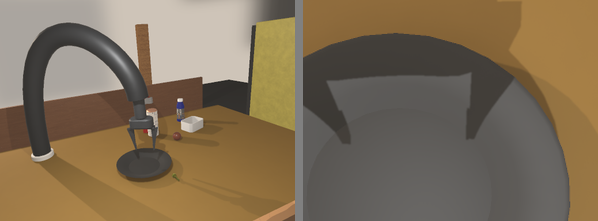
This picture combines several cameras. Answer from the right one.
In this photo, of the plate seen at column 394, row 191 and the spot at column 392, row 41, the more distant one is the plate seen at column 394, row 191.
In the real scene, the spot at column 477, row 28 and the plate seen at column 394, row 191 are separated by 4.5 inches, point to point.
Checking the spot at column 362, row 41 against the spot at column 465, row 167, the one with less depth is the spot at column 362, row 41.
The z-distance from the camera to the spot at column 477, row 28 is 8.3 inches.
